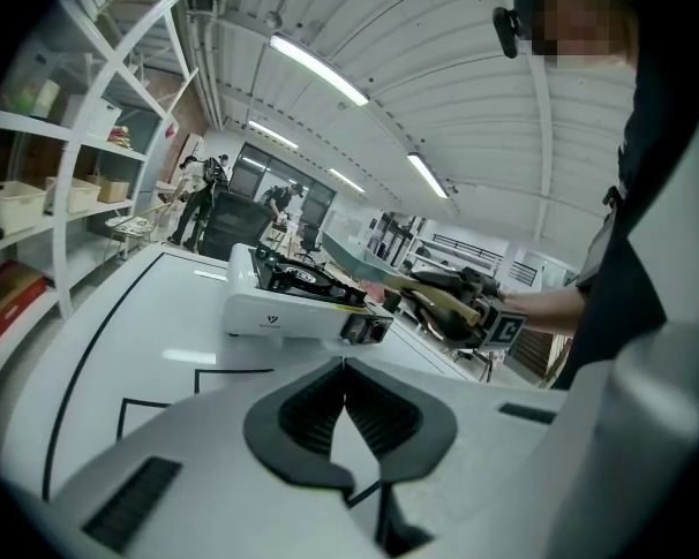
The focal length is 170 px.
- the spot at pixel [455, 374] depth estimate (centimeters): 41.2
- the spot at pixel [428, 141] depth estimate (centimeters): 206.8
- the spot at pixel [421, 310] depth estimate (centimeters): 26.2
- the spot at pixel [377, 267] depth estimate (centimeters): 32.3
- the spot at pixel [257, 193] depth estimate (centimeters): 440.2
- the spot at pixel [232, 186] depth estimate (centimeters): 401.0
